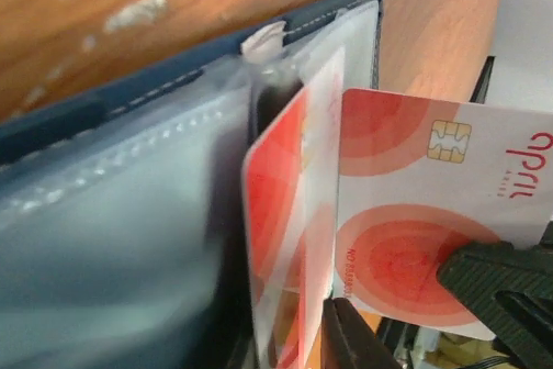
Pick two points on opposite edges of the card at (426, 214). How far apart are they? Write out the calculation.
True size ≈ 5.2 cm
Opposite edges: (339, 203), (543, 229)
Size in the image = √((543 − 339)² + (229 − 203)²) = 206 px
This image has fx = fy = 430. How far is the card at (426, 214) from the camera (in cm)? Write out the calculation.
Distance from the camera = focal length × true size ÷ size in the image = 430 × 5.2 ÷ 206 = 10.9 cm
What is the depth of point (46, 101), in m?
0.05
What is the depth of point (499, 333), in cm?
12.2
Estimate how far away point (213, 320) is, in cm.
7.6
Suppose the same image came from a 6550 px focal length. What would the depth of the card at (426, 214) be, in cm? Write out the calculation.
Distance from the camera = focal length × true size ÷ size in the image = 6550 × 5.2 ÷ 206 = 165.3 cm
